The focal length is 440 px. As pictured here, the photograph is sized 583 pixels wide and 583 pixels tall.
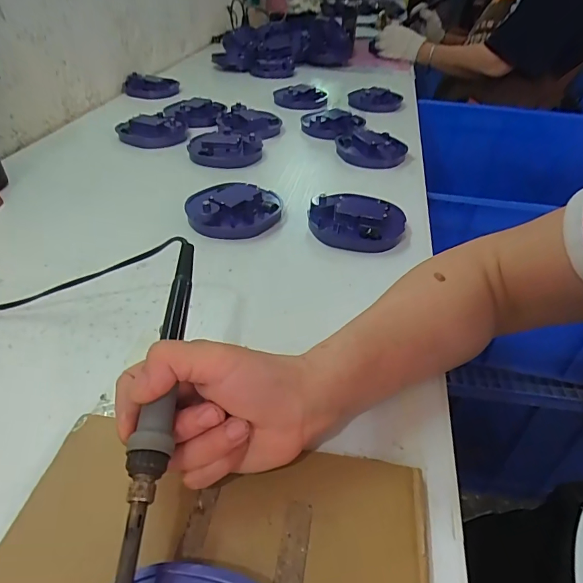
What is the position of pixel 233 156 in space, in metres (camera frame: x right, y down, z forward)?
(-0.085, -0.197, 0.636)

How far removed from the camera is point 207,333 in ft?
1.251

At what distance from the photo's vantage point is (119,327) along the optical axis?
37.1 centimetres

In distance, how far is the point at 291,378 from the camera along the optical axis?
0.247 m

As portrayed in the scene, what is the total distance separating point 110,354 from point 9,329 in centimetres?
9.4

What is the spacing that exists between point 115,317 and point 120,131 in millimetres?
421

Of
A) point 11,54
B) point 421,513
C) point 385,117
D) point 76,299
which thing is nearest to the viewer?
point 421,513

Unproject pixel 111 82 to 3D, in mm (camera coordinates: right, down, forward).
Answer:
(-387, -448, 936)

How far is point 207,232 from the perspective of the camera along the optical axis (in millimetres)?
479

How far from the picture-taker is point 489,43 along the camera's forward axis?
114.9cm

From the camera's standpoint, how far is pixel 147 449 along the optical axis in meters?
0.211

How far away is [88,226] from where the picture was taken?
0.636m

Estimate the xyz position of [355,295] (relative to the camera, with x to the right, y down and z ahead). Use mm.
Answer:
(62, 4, 425)

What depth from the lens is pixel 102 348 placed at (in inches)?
13.86

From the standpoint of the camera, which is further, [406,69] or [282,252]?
[406,69]

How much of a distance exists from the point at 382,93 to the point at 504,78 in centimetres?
43.7

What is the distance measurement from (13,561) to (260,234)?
0.352m

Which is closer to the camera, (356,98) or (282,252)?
(282,252)

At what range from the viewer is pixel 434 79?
3.962ft

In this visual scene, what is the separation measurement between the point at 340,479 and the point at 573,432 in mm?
832

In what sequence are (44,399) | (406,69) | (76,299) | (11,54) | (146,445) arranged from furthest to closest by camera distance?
(406,69) > (11,54) > (76,299) > (44,399) > (146,445)

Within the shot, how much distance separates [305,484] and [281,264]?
242mm

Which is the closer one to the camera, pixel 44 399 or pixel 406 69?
pixel 44 399
